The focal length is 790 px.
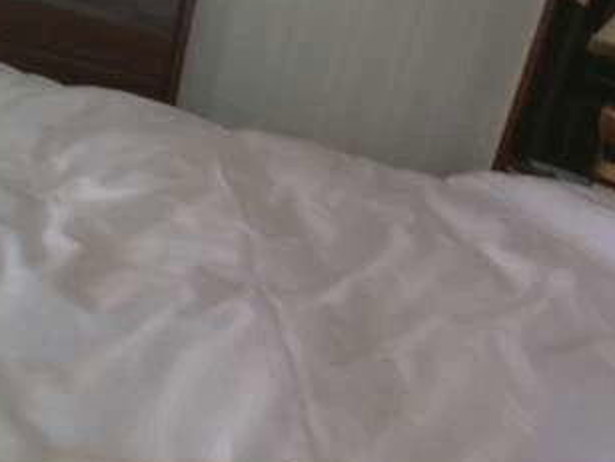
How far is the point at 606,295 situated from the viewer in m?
0.98

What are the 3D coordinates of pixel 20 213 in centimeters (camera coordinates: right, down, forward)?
(-25.6, -1.4, 76.5)

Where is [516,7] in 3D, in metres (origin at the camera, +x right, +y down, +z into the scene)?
(0.960, -1.024, 3.622)

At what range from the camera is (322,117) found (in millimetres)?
3602

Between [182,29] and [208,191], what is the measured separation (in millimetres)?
2081

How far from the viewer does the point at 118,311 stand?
600 millimetres

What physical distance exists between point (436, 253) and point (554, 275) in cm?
15.6

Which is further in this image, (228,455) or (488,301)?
(488,301)

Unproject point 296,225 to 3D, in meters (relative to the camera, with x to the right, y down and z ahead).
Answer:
(-0.011, -0.006, 0.967)

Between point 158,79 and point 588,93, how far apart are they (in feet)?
6.33

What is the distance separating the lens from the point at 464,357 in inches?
26.51

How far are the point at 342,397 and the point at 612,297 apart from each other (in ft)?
1.88

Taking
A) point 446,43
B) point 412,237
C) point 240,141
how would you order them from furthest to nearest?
point 446,43 → point 240,141 → point 412,237

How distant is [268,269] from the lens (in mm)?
763

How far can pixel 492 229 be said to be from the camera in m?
1.20

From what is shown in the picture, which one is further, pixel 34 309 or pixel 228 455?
pixel 34 309

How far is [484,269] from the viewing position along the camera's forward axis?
3.227ft

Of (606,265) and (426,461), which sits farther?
(606,265)

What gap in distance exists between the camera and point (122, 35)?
287.4cm

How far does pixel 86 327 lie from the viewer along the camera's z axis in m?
0.57

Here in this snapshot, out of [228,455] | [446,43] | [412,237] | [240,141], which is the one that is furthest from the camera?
[446,43]

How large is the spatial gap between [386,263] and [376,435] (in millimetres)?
409

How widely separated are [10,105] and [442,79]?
2.73 metres
